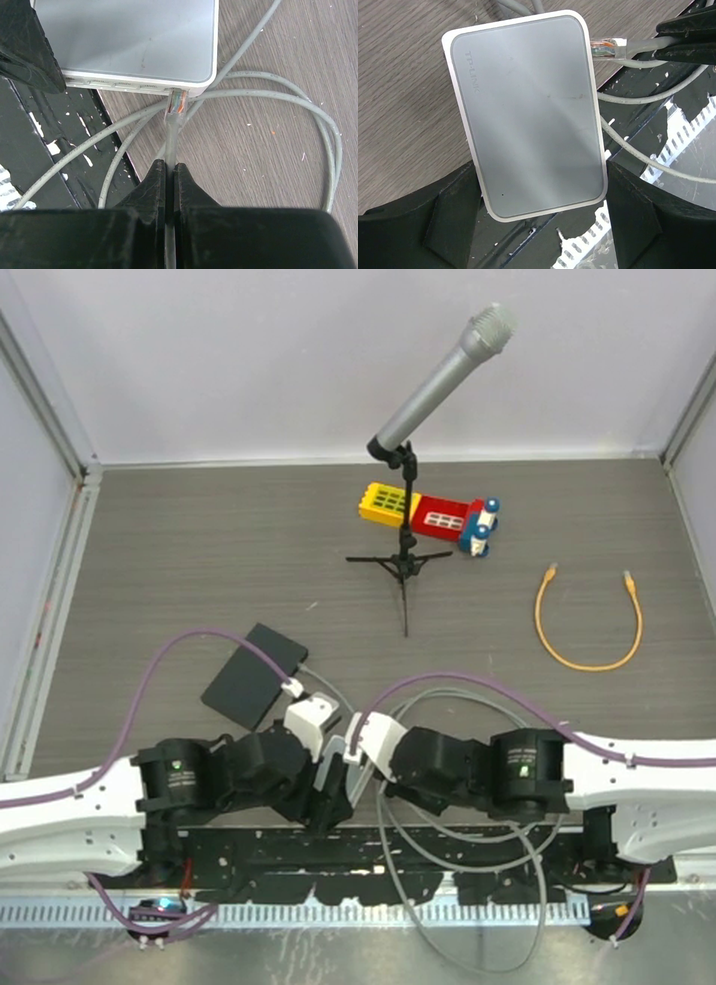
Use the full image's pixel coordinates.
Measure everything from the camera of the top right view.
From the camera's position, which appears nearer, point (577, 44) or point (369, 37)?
point (577, 44)

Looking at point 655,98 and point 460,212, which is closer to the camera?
point 460,212

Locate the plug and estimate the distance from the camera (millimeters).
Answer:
[604,47], 125 millimeters

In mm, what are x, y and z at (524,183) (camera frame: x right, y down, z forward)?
(-7, 26, 132)

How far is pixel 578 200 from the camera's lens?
136 mm

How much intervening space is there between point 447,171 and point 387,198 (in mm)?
49

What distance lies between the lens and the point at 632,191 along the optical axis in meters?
0.094

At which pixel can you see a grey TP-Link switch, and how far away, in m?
[527,111], 0.123 m

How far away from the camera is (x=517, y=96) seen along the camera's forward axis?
0.398 feet

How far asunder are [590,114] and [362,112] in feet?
0.546

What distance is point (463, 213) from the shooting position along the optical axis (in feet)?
0.366

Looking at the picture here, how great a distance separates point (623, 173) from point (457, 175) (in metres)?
0.076

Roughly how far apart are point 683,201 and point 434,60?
0.190 metres

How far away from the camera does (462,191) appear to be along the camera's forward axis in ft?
0.363

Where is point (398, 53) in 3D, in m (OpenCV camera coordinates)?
(-0.103, -0.060, 0.186)

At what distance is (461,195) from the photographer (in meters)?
0.110

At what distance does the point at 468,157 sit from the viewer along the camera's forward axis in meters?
0.214

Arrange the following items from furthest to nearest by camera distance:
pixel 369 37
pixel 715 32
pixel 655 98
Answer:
pixel 655 98
pixel 369 37
pixel 715 32

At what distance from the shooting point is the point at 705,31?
10.7 cm
